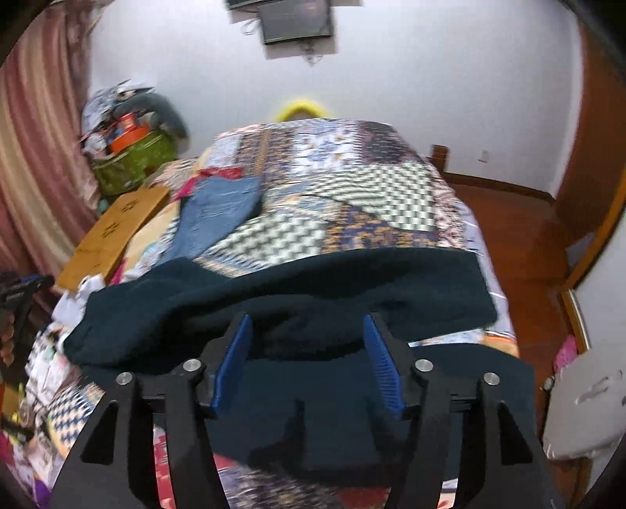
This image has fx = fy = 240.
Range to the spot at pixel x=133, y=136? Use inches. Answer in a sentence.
The spot at pixel x=133, y=136 appears at a camera distance of 44.6 in.
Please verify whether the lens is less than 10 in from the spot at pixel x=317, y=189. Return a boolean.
false
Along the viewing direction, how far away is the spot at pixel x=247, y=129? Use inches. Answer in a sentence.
Relative to the camera, the spot at pixel x=247, y=129 sits at a depth of 30.4 in.
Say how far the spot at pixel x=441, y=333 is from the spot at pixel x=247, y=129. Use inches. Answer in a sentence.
The spot at pixel x=441, y=333 and the spot at pixel x=247, y=129 are 33.6 in apart.
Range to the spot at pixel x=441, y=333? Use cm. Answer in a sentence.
Seen from the camera, the spot at pixel x=441, y=333 lies at a depth of 28.1 cm.
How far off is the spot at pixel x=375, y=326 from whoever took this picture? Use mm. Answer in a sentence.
The camera sees the spot at pixel x=375, y=326 at a depth of 103 mm.
